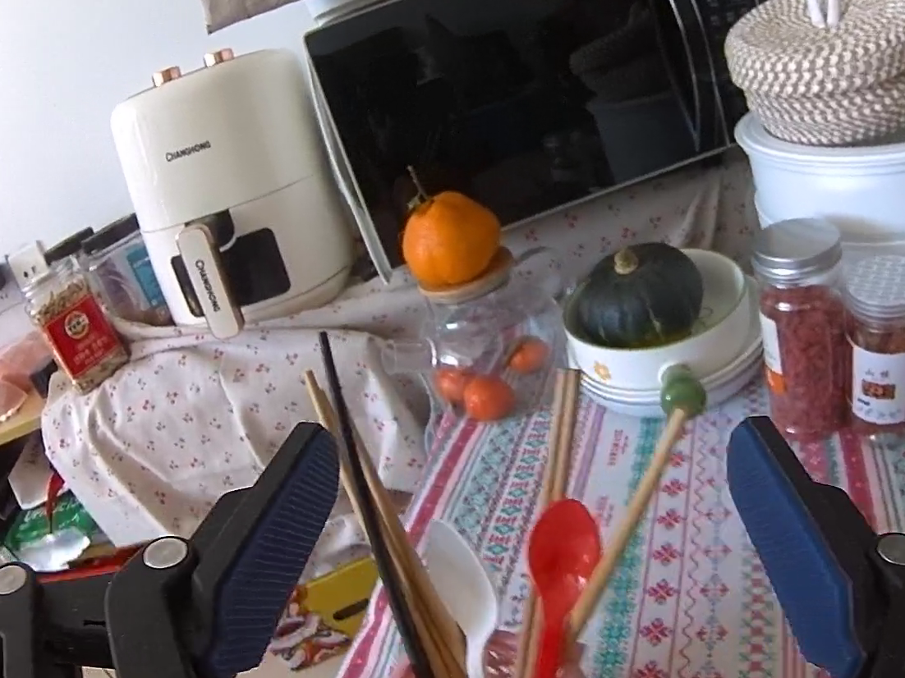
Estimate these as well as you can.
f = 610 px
what depth is the big orange at
If something is missing from the image, reply 'none'.
=> Estimated at 46.7 cm.
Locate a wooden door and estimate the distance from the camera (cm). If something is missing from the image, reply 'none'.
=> none
Find the dark green squash. Give the pixel, then the depth in cm. If something is missing from the image, reply 'none'.
=> (637, 296), 44.9 cm
Where in the image can you see a white bowl? If something is missing from the image, reply 'none'.
=> (668, 354)
